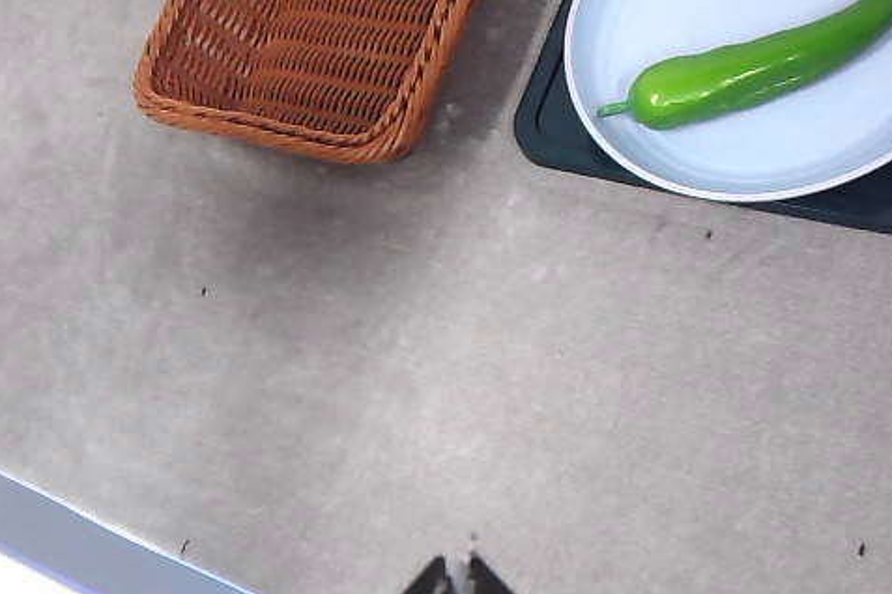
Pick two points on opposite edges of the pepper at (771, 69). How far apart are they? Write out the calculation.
True size: about 3.0 cm
Edges: (759, 37), (781, 96)
Size in pixels = sqrt((781 - 759)^2 + (96 - 37)^2) = 63 px
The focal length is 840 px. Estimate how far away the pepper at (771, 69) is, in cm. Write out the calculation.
Depth = focal length * true size / size in pixels = 840 * 3.0 / 63 = 40.0 cm
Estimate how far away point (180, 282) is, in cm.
53.2
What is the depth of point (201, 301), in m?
0.522
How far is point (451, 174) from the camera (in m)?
0.481
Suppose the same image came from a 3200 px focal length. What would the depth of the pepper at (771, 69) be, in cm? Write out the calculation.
Depth = focal length * true size / size in pixels = 3200 * 3.0 / 63 = 152.4 cm
